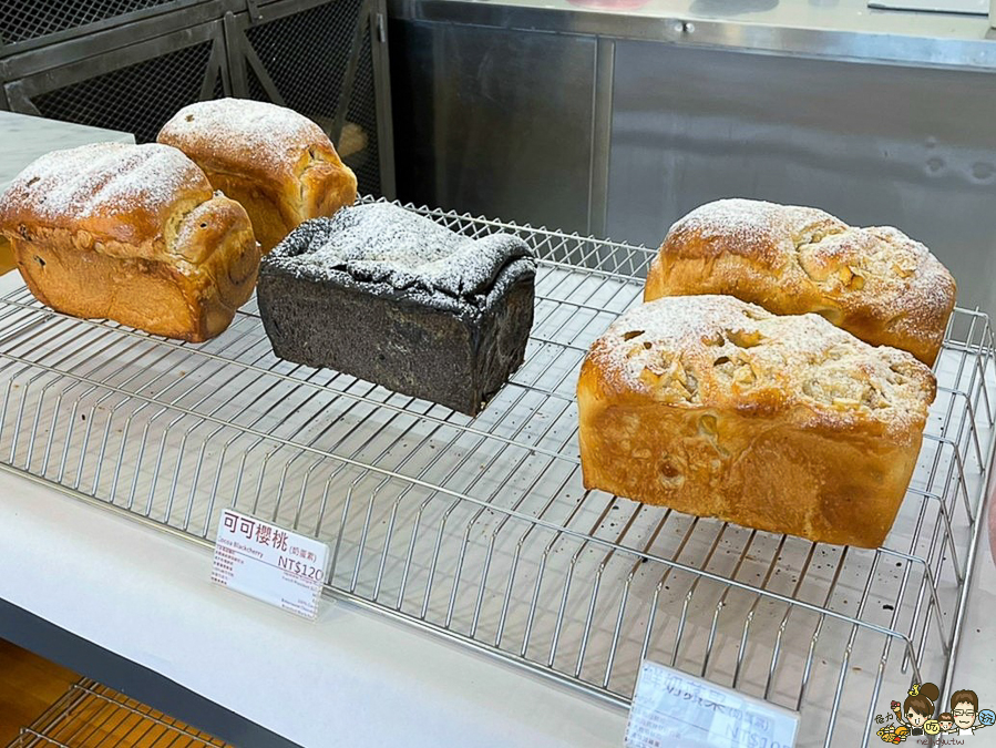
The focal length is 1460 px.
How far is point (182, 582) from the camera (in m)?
0.77
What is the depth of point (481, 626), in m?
0.73
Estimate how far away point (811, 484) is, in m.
0.71
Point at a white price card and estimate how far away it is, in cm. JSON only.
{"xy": [269, 563], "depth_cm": 74.4}
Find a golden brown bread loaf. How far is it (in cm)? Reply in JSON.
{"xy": [753, 419], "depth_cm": 69.6}
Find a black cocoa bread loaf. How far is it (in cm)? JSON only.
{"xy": [401, 303], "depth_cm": 79.2}
